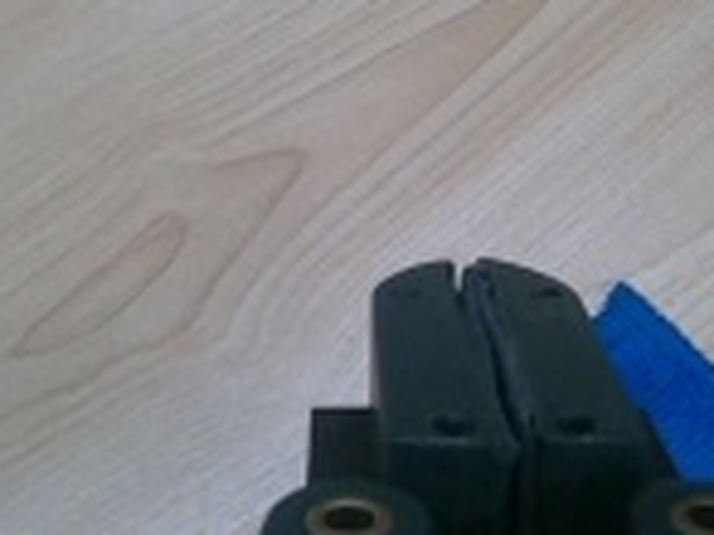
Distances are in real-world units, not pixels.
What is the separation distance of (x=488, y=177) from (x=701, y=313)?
45 mm

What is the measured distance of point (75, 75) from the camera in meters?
0.20

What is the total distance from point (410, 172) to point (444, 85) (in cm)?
2.1

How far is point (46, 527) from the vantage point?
0.16m

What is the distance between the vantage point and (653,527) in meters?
0.07

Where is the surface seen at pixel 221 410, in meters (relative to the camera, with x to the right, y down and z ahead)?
(-0.022, 0.023, 0.169)

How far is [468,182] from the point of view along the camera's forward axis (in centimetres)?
19.4

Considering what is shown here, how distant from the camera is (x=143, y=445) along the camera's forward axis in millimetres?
165

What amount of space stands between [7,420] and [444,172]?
0.09m

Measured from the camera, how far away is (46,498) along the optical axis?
0.523 ft

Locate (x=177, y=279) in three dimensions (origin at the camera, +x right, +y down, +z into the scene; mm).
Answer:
(-30, 2, 179)

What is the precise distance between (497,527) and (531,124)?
132mm

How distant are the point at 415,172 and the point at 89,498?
0.08 metres

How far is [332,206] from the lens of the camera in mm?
189

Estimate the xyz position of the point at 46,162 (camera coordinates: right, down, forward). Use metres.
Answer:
(-0.055, -0.018, 0.186)

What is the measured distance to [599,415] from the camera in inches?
3.26

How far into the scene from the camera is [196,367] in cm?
17.2
